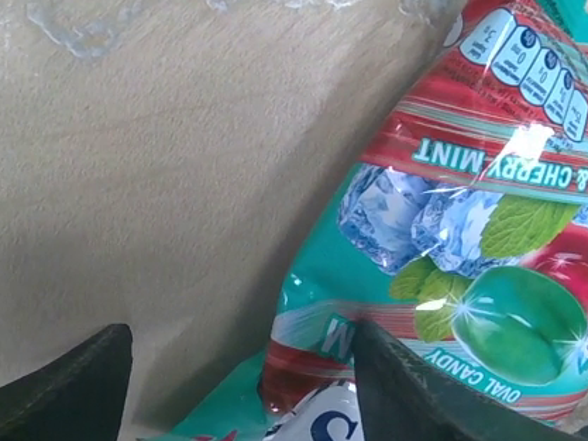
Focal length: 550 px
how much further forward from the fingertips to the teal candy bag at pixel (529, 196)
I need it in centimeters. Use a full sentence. The teal candy bag at pixel (529, 196) lies ahead of the gripper tips, along the gripper axis, by 1.8 centimeters.
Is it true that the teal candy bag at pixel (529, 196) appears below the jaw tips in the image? No.
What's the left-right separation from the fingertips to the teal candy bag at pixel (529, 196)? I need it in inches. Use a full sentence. The lateral shift required before the jaws line up with the teal candy bag at pixel (529, 196) is 2.8 inches right.
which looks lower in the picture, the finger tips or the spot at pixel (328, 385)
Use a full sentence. In the picture, the spot at pixel (328, 385) appears lower than the finger tips.
